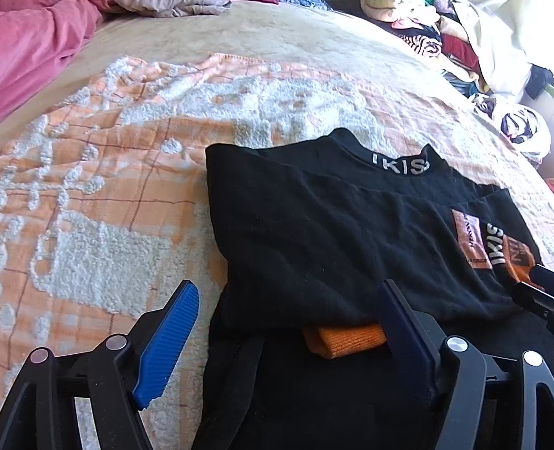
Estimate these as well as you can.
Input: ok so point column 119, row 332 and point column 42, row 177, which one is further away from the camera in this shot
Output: point column 42, row 177
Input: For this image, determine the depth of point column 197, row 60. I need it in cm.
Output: 46.3
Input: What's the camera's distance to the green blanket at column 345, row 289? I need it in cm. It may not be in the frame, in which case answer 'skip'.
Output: skip
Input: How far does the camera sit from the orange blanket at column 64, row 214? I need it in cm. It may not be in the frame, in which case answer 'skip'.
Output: 19.3
